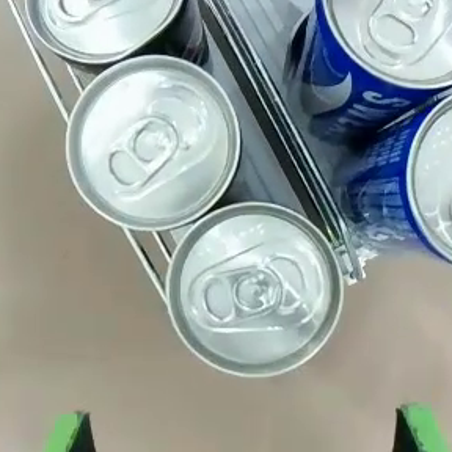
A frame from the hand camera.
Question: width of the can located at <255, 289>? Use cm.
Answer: around 5.2cm

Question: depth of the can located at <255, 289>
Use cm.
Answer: around 16.5cm

